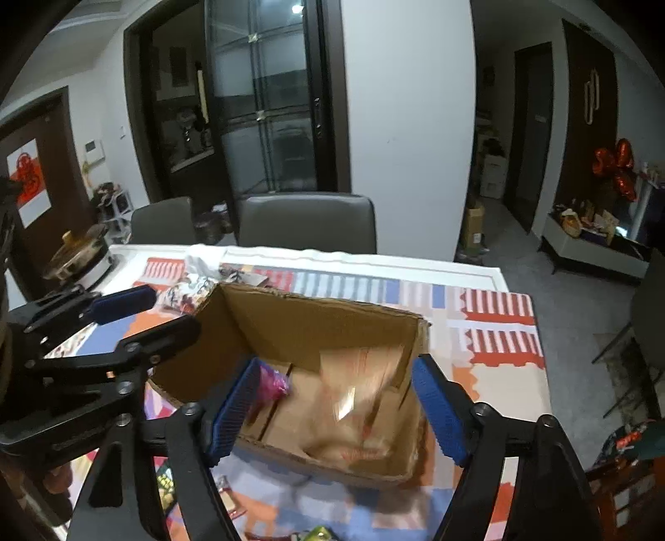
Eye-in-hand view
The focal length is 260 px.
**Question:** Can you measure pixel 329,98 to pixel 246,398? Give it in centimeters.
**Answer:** 134.8 cm

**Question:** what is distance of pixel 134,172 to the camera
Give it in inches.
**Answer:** 54.2 in

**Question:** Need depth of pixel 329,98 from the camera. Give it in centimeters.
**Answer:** 102.4 cm

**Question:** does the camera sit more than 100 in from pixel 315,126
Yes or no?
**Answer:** No

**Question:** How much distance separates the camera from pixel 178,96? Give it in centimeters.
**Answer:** 166.6 cm

